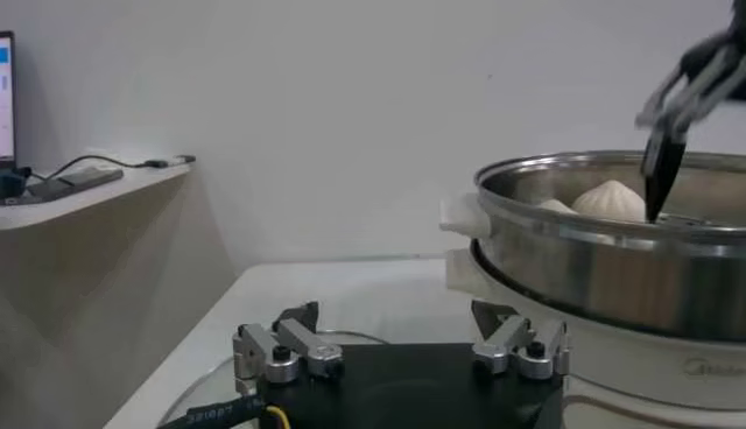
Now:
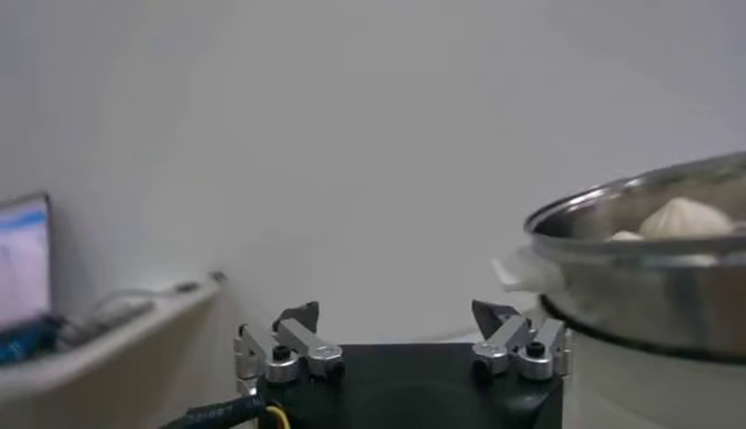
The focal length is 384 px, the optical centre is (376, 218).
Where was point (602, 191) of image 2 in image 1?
[552, 159]
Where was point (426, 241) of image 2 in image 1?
[394, 168]
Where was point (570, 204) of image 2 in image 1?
[521, 165]
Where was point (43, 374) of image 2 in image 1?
[13, 218]
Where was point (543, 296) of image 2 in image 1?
[477, 240]
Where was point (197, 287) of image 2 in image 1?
[167, 165]
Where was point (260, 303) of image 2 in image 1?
[227, 193]
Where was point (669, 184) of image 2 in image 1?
[611, 166]
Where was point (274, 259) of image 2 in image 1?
[247, 153]
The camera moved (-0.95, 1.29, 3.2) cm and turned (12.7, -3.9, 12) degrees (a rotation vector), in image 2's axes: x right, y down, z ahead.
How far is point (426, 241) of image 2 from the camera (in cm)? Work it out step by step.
Match in image 1: (394, 168)
Lens distortion: small
With the camera's turn undone = (394, 168) rotated by (-12.7, 3.9, -12) degrees = (418, 247)
Parallax in x = 418 − 426 = -8 px, too small to triangulate
Depth ≈ 66.1 cm
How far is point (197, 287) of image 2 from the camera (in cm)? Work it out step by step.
Match in image 1: (167, 165)
Lens distortion: small
With the camera's turn undone = (167, 165) rotated by (-12.7, 3.9, -12) degrees = (201, 291)
Parallax in x = 201 − 197 = 4 px, too small to triangulate
Depth ≈ 65.5 cm
